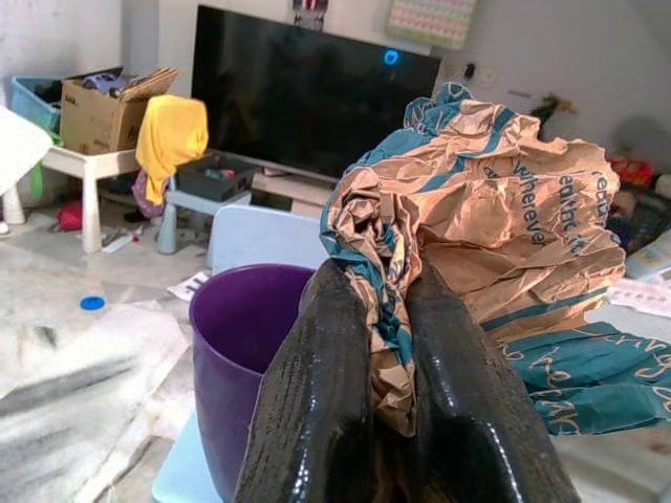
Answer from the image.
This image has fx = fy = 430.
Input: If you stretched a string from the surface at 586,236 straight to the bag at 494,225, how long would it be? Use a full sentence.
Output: In the real scene, the surface at 586,236 and the bag at 494,225 are separated by 1.0 in, point to point.
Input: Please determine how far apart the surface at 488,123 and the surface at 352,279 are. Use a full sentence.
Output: Taking depth into account, the surface at 488,123 and the surface at 352,279 are 2.9 in apart.
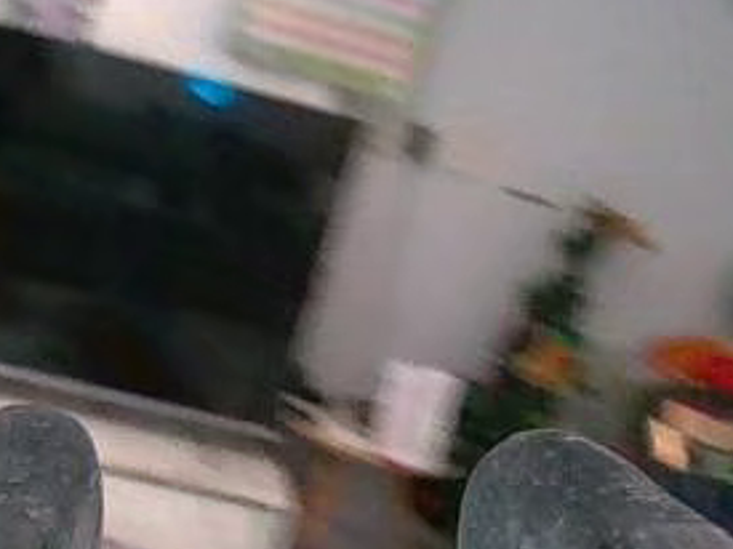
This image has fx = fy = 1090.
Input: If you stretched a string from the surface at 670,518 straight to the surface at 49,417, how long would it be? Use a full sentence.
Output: In the real scene, the surface at 670,518 and the surface at 49,417 are separated by 2.1 in, point to point.
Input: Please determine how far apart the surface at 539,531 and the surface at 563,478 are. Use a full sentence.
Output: Taking depth into account, the surface at 539,531 and the surface at 563,478 are 0.3 in apart.
